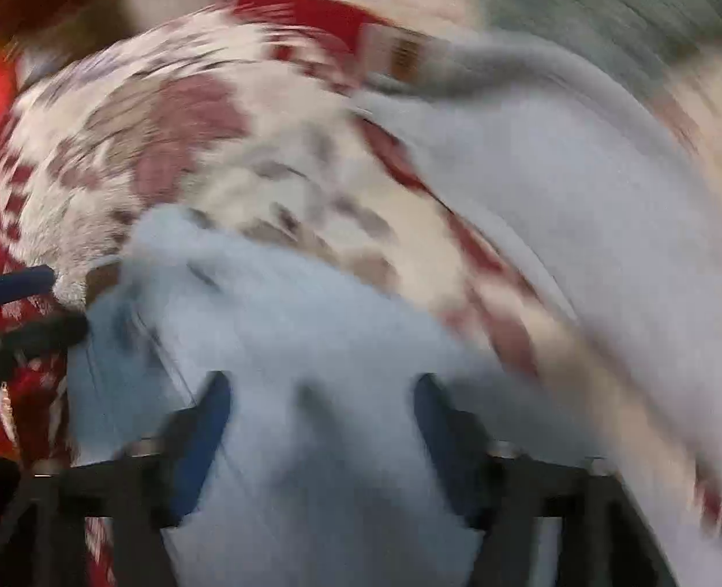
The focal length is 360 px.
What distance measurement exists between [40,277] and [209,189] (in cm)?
16.0

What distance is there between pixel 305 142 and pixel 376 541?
27.2 cm

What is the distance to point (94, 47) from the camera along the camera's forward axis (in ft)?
2.232

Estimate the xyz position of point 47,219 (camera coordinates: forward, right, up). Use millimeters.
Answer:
(187, -238, 56)

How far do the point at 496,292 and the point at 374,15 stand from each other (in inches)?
12.83

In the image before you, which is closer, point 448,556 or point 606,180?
point 448,556

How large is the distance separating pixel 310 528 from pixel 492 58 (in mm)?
306

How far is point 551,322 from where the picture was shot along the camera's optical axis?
191 mm

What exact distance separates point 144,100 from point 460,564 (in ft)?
1.194

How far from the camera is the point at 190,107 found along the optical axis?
23.1 centimetres

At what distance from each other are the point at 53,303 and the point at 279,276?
0.184m

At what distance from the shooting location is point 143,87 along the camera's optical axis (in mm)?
224

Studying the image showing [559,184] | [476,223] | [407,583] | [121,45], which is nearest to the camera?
[407,583]

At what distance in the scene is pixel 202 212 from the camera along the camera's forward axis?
238 mm

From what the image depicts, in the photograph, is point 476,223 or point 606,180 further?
point 476,223

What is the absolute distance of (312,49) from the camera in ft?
0.891

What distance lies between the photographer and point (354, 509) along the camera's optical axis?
0.109 m

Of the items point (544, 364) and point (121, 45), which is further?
point (121, 45)

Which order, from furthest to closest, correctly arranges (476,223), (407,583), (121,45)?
1. (121,45)
2. (476,223)
3. (407,583)

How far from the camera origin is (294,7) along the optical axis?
30.6 centimetres

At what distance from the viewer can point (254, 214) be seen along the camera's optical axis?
0.246 meters

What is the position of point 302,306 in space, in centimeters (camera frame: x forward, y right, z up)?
(15.5, -2.6, -0.6)

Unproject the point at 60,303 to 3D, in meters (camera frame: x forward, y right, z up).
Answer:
(0.187, -0.214, -0.009)
